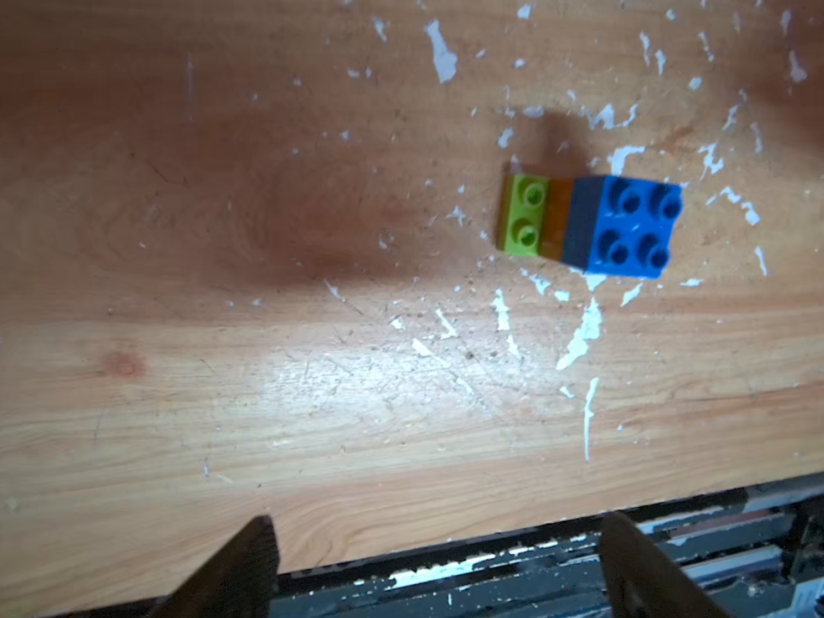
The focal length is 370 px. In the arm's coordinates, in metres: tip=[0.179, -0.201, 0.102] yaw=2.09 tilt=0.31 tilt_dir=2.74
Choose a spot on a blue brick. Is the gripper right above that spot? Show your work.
Blue brick: pixel (633, 223)
Going straight down, the gripper lands at: (388, 379)
Error right in the image: about 0.081 m
Error up in the image: about 0.069 m
Image right, in the arm's axes = (cos(yaw), sin(yaw)) = (cos(2.09), sin(2.09)) = (-0.496, 0.868)
Image up, in the arm's axes = (-sin(yaw), cos(yaw)) = (-0.868, -0.496)
Move = error right * image right + error up * image up = 0.081 * (-0.496, 0.868) + 0.069 * (-0.868, -0.496) = (-0.100, 0.036) m
Target = tip + move = (0.179, -0.201) + (-0.100, 0.036) = (0.079, -0.165) m
Length of the move = sqrt((-0.100)^2 + 0.036^2) = 0.106 m
Lined up (within 0.02 m)? 0.106 >= 0.02, so no
